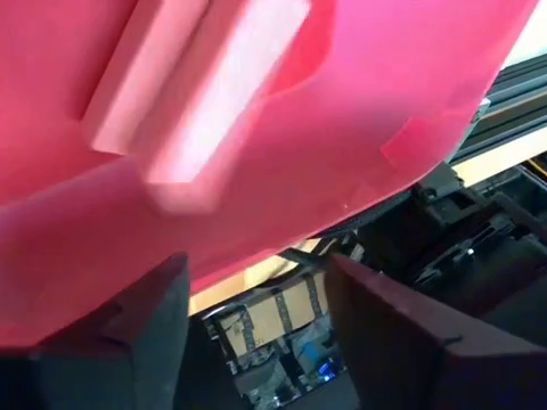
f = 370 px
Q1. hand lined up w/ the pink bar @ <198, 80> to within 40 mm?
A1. no

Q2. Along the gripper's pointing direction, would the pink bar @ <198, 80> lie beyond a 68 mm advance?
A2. no

